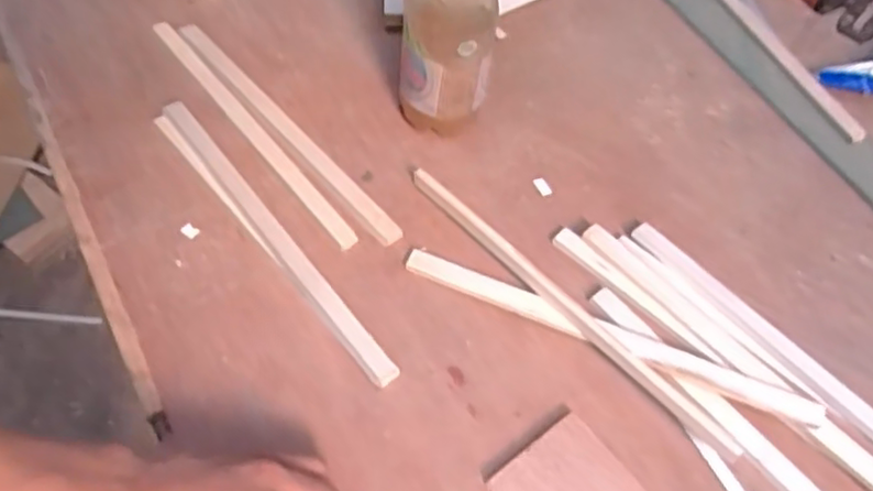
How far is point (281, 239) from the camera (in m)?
0.64
